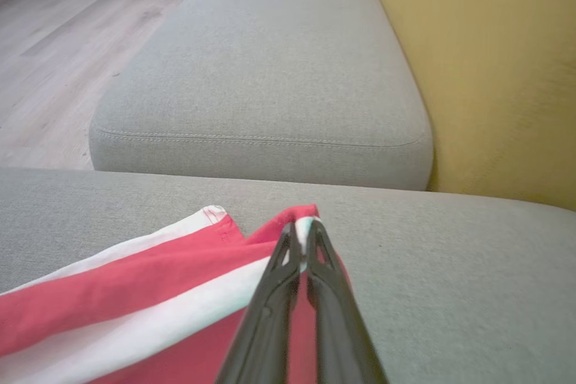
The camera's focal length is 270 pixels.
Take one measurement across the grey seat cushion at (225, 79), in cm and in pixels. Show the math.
True span ≈ 50.1 cm
Edge pixels: (121, 73), (417, 91)
Apparent span = √((417 - 121)² + (91 - 73)²) = 297 px
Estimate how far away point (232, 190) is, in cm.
28.6
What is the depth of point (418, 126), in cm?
41.2
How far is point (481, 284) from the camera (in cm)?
22.3
